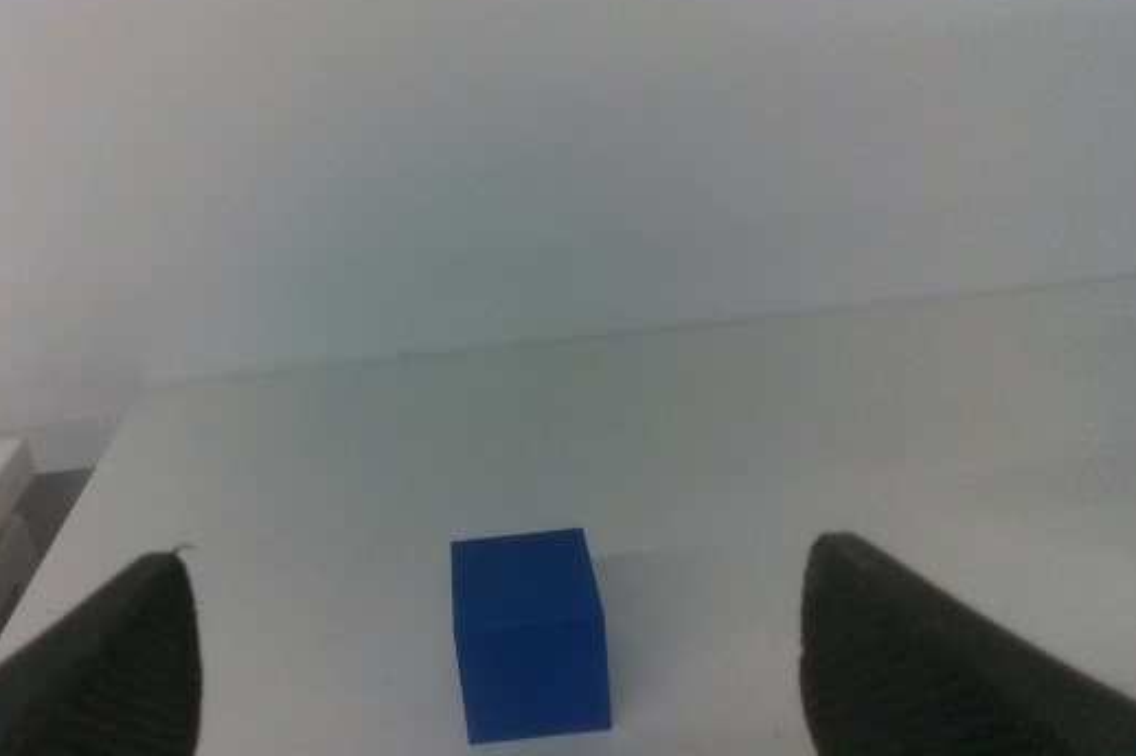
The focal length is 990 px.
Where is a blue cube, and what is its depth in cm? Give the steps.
Location: (527, 610)
Edge pixels: (457, 643), (603, 627)
Apparent span = √((603 - 457)² + (643 - 627)²) = 147 px
Actual span ≈ 4.7 cm
Depth = focal length · actual span / apparent span = 990 · 4.7 / 147 = 31.7 cm
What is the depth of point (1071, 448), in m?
0.469
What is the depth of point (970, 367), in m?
0.553
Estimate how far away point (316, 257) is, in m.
0.623
